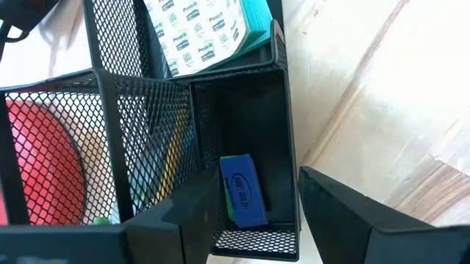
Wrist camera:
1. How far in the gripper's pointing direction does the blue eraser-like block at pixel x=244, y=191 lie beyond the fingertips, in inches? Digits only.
1.5
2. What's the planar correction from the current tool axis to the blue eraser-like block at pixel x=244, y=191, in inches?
left: 0.2, then down: 1.3
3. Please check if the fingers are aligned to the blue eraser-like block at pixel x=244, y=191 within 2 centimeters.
no
